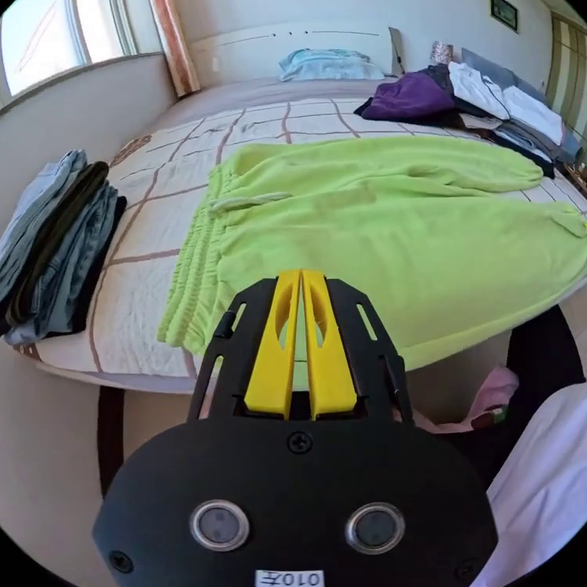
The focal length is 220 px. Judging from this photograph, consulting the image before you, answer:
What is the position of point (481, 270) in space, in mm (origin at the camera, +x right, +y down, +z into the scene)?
(270, -27, 244)

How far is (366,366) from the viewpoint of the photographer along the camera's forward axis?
0.242 ft

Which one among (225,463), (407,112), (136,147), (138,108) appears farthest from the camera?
(138,108)

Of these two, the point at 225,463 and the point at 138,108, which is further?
the point at 138,108

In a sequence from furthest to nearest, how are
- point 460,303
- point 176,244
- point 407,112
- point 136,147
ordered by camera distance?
1. point 136,147
2. point 407,112
3. point 176,244
4. point 460,303

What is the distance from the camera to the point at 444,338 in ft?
0.814

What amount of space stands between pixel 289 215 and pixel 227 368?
0.242 metres

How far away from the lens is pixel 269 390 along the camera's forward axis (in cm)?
6.8

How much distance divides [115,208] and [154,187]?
0.108 metres

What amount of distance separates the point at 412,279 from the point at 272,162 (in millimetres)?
284

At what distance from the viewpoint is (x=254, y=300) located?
0.327 ft

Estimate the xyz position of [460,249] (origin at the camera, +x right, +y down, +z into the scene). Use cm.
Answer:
(24.2, -5.9, 25.6)

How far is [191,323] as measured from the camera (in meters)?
0.233

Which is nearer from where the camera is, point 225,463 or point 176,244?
point 225,463

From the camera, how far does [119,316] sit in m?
0.263

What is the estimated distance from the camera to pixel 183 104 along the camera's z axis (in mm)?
1054

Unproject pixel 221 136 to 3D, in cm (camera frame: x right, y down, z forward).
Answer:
(-22.3, -47.5, 53.9)

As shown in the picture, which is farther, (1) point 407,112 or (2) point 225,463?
(1) point 407,112

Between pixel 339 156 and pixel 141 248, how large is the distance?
0.397 meters

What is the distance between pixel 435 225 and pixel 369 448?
12.72 inches

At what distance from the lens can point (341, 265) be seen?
0.261 m

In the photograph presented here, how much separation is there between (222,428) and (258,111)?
978 millimetres

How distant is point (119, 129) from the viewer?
2.336ft
